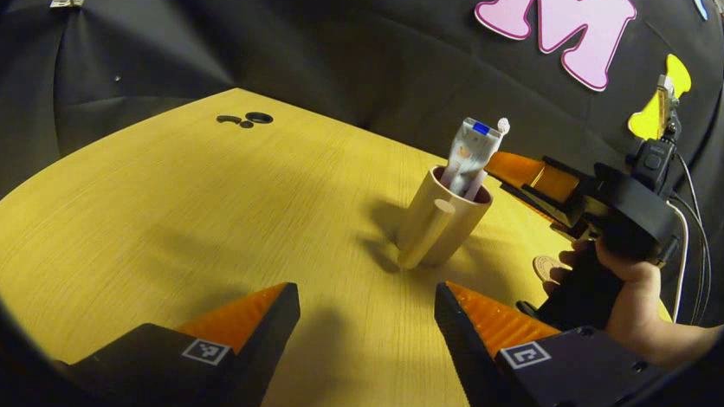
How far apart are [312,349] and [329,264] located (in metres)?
0.094

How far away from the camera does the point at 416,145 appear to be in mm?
575

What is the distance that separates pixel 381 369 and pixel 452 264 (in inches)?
6.53

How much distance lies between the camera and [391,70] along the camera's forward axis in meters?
0.454

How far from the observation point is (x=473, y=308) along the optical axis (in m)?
0.115

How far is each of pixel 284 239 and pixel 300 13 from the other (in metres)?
0.444

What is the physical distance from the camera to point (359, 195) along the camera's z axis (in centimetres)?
35.9

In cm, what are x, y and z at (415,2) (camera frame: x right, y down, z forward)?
(8.8, -37.8, 34.2)

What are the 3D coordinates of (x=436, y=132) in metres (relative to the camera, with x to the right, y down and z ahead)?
(0.155, -0.164, 0.545)

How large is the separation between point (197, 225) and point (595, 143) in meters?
0.769

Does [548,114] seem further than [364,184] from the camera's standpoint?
Yes

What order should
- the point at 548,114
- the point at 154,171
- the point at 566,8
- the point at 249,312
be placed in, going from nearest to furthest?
the point at 249,312 → the point at 154,171 → the point at 566,8 → the point at 548,114

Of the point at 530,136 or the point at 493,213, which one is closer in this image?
the point at 493,213

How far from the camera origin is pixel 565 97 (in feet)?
1.367

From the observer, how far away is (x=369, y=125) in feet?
1.844

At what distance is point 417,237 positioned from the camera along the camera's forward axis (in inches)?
9.07

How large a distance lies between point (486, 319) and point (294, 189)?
0.879 ft

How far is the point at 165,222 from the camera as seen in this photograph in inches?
8.17

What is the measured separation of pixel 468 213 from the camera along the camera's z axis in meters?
0.243

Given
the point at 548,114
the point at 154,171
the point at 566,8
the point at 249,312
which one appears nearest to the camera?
the point at 249,312

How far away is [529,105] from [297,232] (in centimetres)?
50.5

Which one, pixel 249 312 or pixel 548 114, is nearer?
pixel 249 312

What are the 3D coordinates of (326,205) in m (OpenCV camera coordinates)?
(-0.041, 0.003, 0.319)
